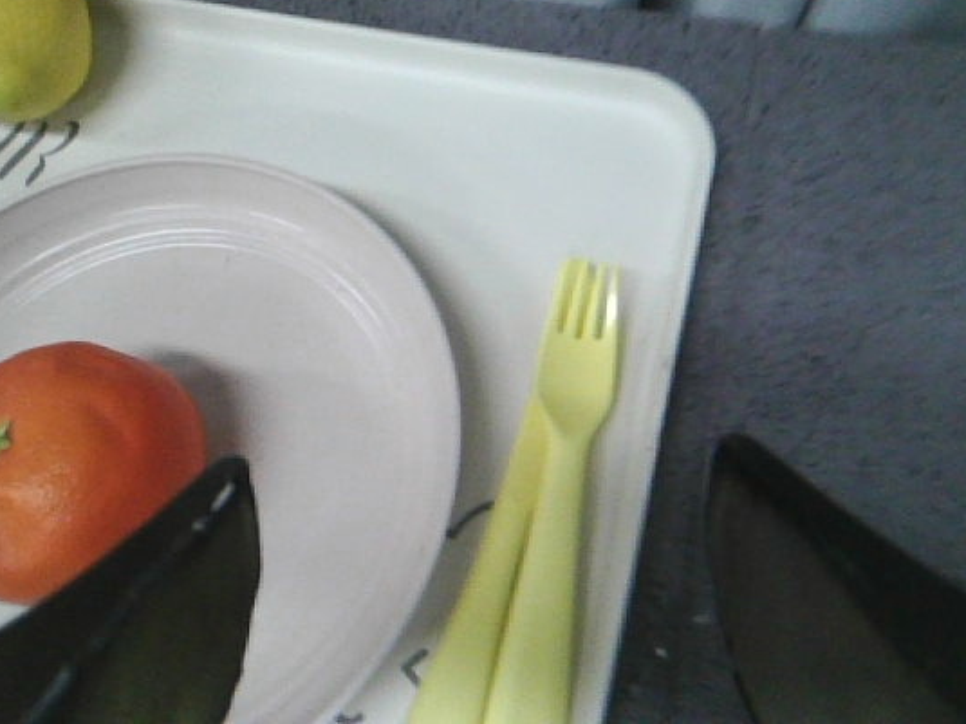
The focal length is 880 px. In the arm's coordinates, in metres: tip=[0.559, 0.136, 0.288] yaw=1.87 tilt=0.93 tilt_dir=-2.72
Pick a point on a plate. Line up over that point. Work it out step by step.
Plate: at (224, 271)
Where the gripper would land: (576, 663)
Gap right in the image ≈ -0.106 m
Gap up in the image ≈ 0.125 m
Image right, in the arm's axes = (cos(yaw), sin(yaw)) = (cos(1.87), sin(1.87)) = (-0.295, 0.956)
Image up, in the arm's axes = (-sin(yaw), cos(yaw)) = (-0.956, -0.295)
Move = gap right × image right + gap up × image up = -0.106 × (-0.295, 0.956) + 0.125 × (-0.956, -0.295) = (-0.088, -0.138) m
Target = tip + move = (0.559, 0.136) + (-0.088, -0.138) = (0.471, -0.002) m
Length of the move = √((-0.088)² + (-0.138)²) = 0.164 m
Lined up before the move (within 0.02 m)? 0.164 ≥ 0.02, so no
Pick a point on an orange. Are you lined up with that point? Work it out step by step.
Orange: at (69, 439)
Where the gripper would land: (576, 663)
Gap right in the image ≈ -0.113 m
Gap up in the image ≈ 0.047 m
Image right, in the arm's axes = (cos(yaw), sin(yaw)) = (cos(1.87), sin(1.87)) = (-0.295, 0.956)
Image up, in the arm's axes = (-sin(yaw), cos(yaw)) = (-0.956, -0.295)
Move = gap right × image right + gap up × image up = -0.113 × (-0.295, 0.956) + 0.047 × (-0.956, -0.295) = (-0.012, -0.122) m
Target = tip + move = (0.559, 0.136) + (-0.012, -0.122) = (0.547, 0.014) m
Length of the move = √((-0.012)² + (-0.122)²) = 0.123 m
Lined up (within 0.02 m)? 0.123 ≥ 0.02, so no
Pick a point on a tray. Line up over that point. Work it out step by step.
Tray: at (502, 163)
Where the gripper would land: (576, 663)
Gap right in the image ≈ -0.011 m
Gap up in the image ≈ 0.158 m
Image right, in the arm's axes = (cos(yaw), sin(yaw)) = (cos(1.87), sin(1.87)) = (-0.295, 0.956)
Image up, in the arm's axes = (-sin(yaw), cos(yaw)) = (-0.956, -0.295)
Move = gap right × image right + gap up × image up = -0.011 × (-0.295, 0.956) + 0.158 × (-0.956, -0.295) = (-0.148, -0.057) m
Target = tip + move = (0.559, 0.136) + (-0.148, -0.057) = (0.411, 0.079) m
Length of the move = √((-0.148)² + (-0.057)²) = 0.159 m
Lined up before the move (within 0.02 m)? 0.159 ≥ 0.02, so no
